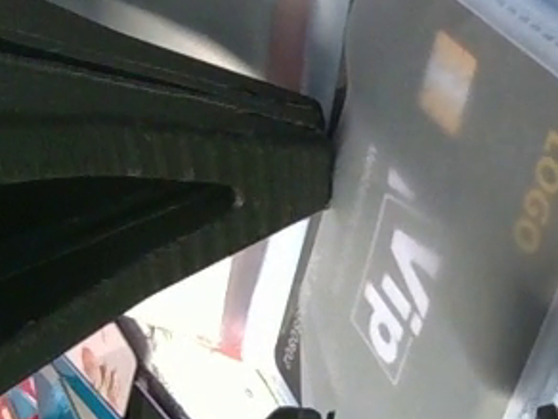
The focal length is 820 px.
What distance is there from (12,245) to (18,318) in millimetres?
14

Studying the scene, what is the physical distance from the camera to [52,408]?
0.288 meters

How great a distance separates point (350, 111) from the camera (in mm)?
122

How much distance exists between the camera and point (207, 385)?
0.205 metres

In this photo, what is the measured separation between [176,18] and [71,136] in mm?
35

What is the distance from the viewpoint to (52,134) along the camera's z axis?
0.358 feet

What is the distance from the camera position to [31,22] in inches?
4.67

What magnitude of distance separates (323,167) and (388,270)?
0.020 metres

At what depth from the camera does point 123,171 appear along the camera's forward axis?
11.7cm

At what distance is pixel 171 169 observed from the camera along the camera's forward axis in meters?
0.119

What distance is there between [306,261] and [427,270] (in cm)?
3.5

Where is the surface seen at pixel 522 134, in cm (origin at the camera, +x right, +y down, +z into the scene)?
(2.8, -0.8, 9.0)

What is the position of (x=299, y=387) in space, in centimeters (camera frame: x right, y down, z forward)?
(0.4, 3.2, 15.4)

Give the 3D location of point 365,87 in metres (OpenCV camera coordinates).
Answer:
(0.013, -0.018, 0.117)

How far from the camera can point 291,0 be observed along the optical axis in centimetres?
12.6

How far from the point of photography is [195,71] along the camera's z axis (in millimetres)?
124

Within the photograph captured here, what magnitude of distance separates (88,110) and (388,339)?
5.3 centimetres
